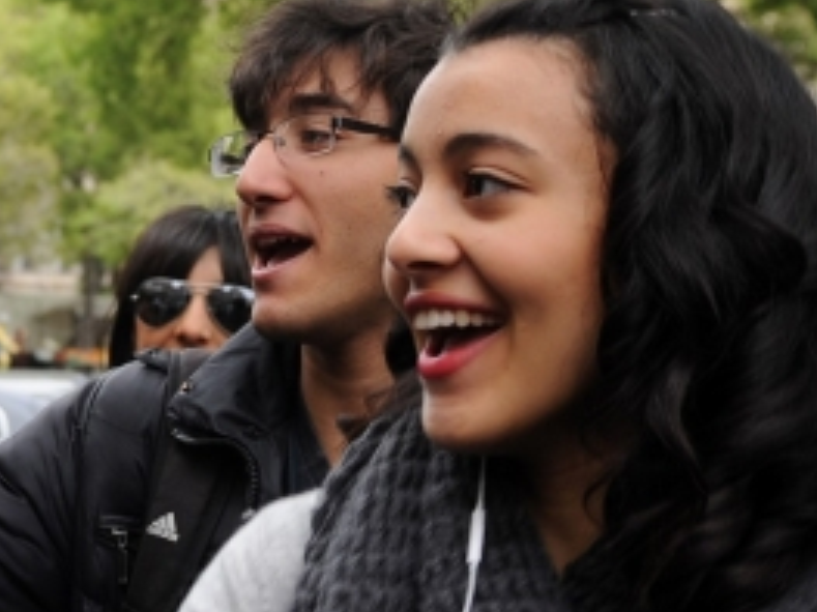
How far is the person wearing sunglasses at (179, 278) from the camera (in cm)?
461.3
